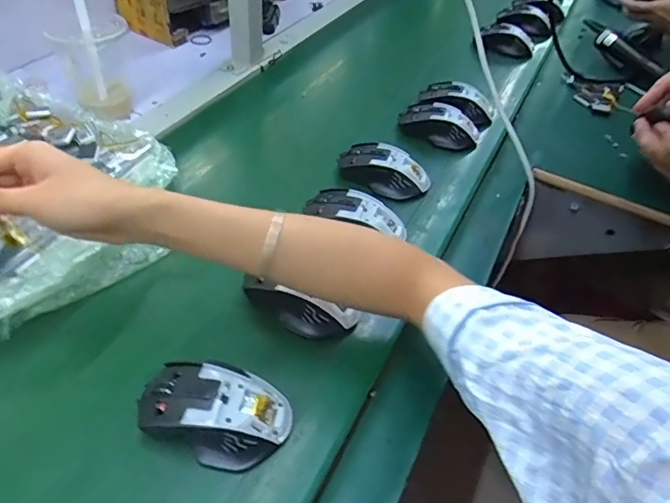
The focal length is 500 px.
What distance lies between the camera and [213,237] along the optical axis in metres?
0.369

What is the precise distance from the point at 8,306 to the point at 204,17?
2.194 feet

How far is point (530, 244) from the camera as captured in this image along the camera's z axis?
79.2cm

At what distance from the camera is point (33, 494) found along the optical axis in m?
0.618

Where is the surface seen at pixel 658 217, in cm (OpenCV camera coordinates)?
(41.3, -4.4, 63.7)

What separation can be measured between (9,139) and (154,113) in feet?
1.496

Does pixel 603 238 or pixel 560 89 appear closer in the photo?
pixel 603 238

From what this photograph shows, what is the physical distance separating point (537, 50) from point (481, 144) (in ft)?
1.201

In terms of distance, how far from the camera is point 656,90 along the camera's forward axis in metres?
0.672

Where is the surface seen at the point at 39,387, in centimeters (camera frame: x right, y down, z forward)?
(-36.9, 16.9, 62.3)

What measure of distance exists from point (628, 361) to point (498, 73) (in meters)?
0.762

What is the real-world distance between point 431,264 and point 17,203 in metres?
0.297

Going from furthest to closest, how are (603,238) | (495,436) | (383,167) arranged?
(603,238) → (383,167) → (495,436)

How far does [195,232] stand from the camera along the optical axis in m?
0.364

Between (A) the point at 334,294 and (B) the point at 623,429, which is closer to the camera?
(B) the point at 623,429

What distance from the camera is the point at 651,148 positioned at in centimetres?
60.9

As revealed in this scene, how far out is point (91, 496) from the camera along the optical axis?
0.646 meters

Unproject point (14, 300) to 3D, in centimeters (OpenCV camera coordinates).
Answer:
(-26.4, 4.0, 40.9)

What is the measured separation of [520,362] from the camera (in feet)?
0.962

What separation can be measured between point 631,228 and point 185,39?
784 mm

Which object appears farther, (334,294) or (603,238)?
(603,238)

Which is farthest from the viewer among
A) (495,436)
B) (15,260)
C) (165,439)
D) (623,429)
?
(15,260)

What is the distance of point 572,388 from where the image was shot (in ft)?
0.840
